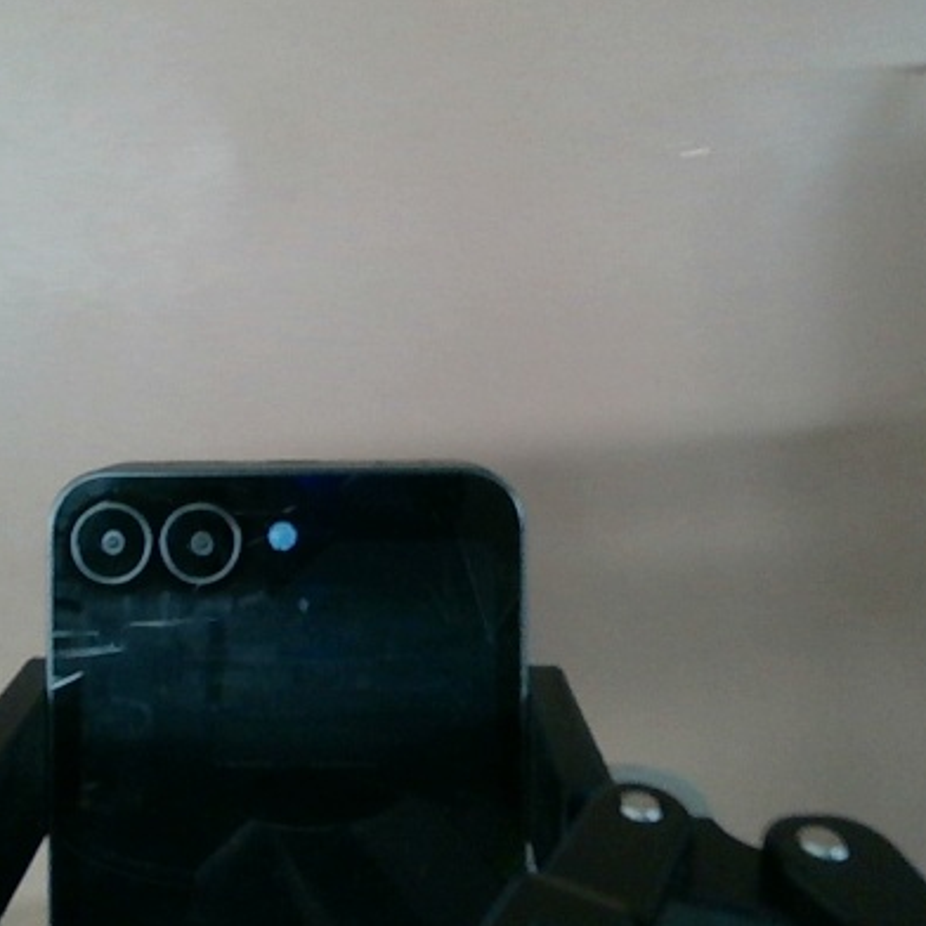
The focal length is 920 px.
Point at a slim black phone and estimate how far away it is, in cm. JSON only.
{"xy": [287, 660], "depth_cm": 13.9}
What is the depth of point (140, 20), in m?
0.359
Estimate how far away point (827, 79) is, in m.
0.382
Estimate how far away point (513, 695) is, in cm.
14.0
